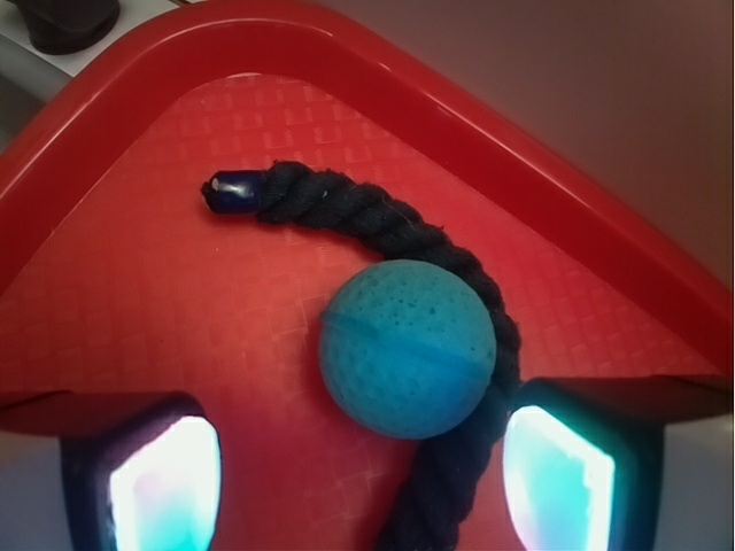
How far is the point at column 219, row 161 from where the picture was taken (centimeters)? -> 11.1 cm
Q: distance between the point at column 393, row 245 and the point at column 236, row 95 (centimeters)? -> 6.9 cm
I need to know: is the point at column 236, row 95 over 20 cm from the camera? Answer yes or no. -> no
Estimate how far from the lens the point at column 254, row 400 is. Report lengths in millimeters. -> 97 mm
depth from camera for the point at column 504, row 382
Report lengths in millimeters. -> 99 mm
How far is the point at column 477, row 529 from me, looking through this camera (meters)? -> 0.098 m
